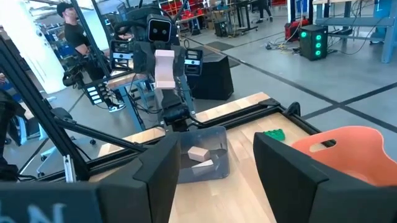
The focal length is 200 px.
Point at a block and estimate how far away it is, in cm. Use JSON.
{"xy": [165, 68], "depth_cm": 39.1}
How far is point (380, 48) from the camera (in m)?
3.02
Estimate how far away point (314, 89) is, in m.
2.44
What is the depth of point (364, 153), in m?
0.40
